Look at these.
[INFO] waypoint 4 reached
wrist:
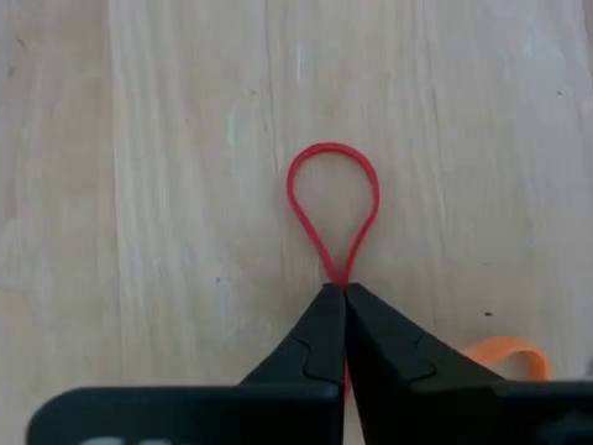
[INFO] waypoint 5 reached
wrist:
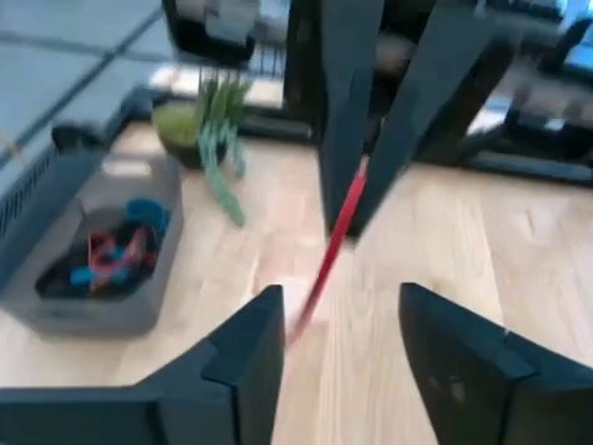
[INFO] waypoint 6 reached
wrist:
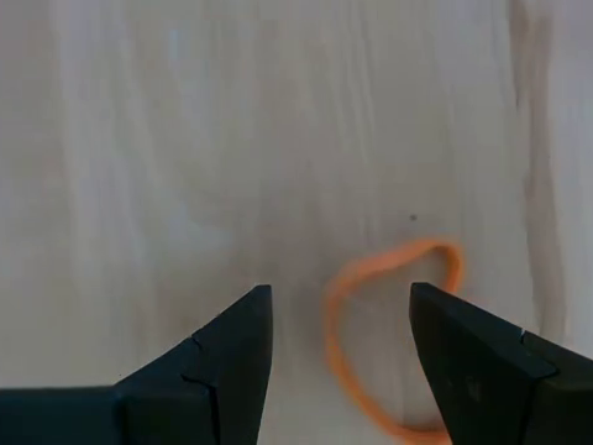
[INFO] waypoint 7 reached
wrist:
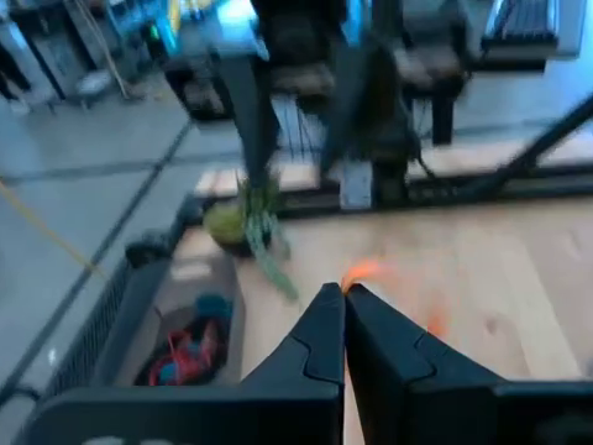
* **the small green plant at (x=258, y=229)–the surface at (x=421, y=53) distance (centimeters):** 39.7
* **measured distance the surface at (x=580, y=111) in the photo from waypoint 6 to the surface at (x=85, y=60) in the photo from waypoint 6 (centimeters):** 15.4
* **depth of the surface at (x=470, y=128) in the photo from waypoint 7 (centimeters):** 245.0
